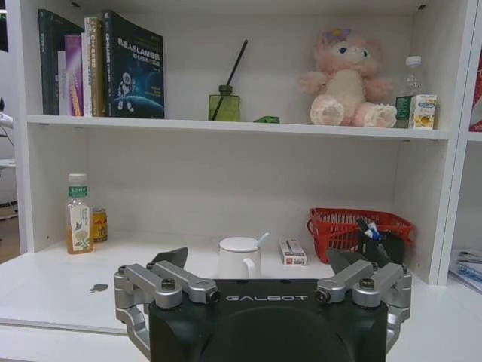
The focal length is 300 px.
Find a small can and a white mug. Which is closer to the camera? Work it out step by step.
Small can: pixel (99, 225), depth ≈ 83.2 cm
White mug: pixel (239, 257), depth ≈ 57.5 cm
Compare the depths: 57.5 < 83.2
Answer: white mug
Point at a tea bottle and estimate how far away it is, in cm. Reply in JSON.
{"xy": [77, 215], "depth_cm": 74.4}
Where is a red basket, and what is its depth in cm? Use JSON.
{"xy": [339, 227], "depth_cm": 73.7}
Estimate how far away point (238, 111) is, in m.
0.85
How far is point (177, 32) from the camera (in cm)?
87.4
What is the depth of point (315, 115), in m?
0.64
